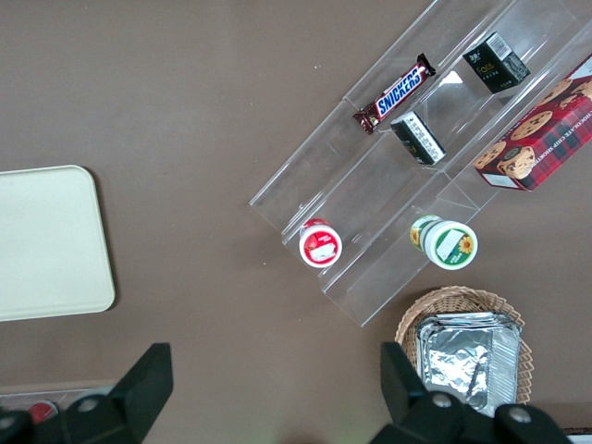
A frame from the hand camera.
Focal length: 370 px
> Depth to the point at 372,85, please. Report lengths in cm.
From where the picture was taken, the point at 372,85 is about 58.8 centimetres away.
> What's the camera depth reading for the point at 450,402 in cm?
From where the picture was taken, the point at 450,402 is about 9.9 centimetres away.
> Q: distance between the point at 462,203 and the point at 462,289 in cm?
The distance separating the point at 462,203 and the point at 462,289 is roughly 15.2 centimetres.
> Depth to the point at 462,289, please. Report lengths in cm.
The distance from the camera to the point at 462,289 is 61.8 centimetres.
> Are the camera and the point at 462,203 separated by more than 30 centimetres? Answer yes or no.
Yes.
